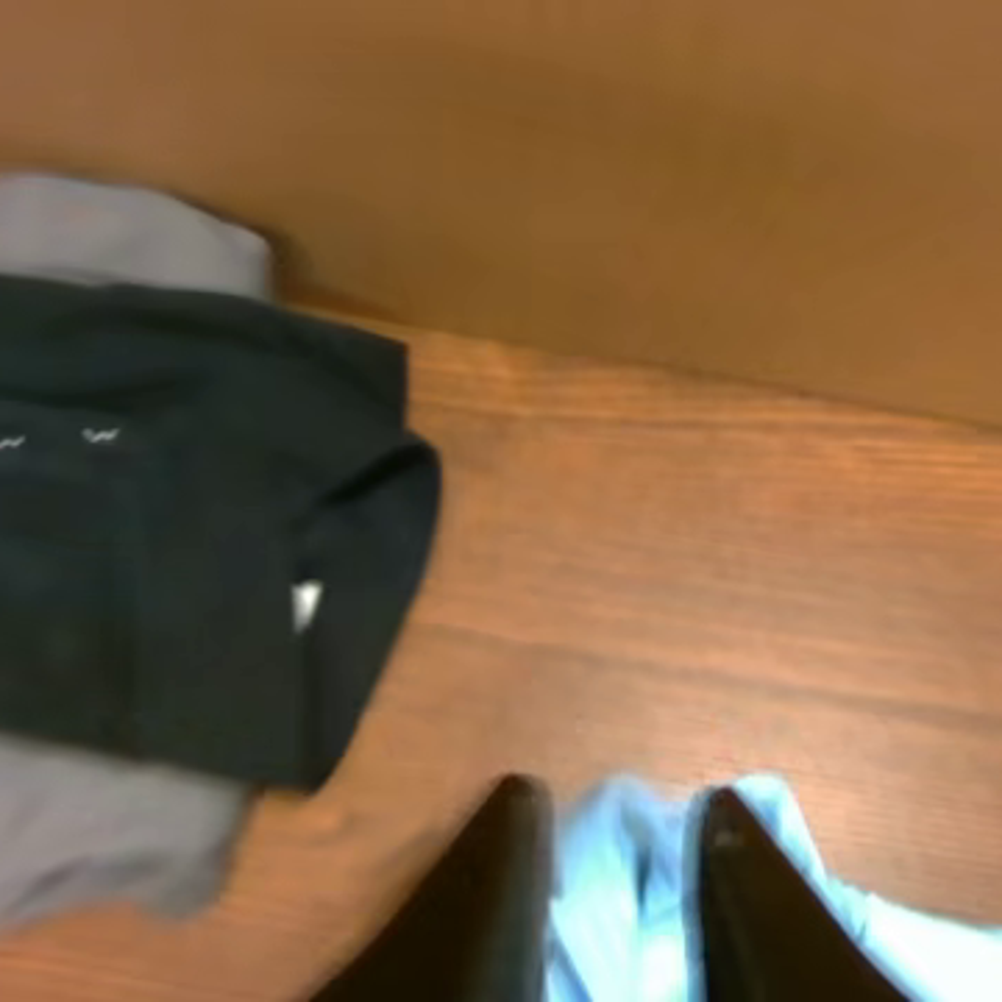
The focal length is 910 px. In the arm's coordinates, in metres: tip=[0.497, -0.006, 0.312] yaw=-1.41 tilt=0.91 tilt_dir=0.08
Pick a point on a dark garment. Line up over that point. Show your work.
Dark garment: at (115, 457)
Going straight down, the gripper lands at: (535, 912)
Error right in the image ≈ -0.174 m
Error up in the image ≈ 0.157 m
Image right, in the arm's axes = (cos(yaw), sin(yaw)) = (cos(-1.41), sin(-1.41)) = (0.160, -0.987)
Image up, in the arm's axes = (-sin(yaw), cos(yaw)) = (0.987, 0.160)
Move = error right × image right + error up × image up = -0.174 × (0.160, -0.987) + 0.157 × (0.987, 0.160) = (0.127, 0.197) m
Target = tip + move = (0.497, -0.006) + (0.127, 0.197) = (0.624, 0.191) m
Distance to move = √(0.127² + 0.197²) = 0.234 m
Lined up already (within 0.02 m)? 0.234 ≥ 0.02, so no
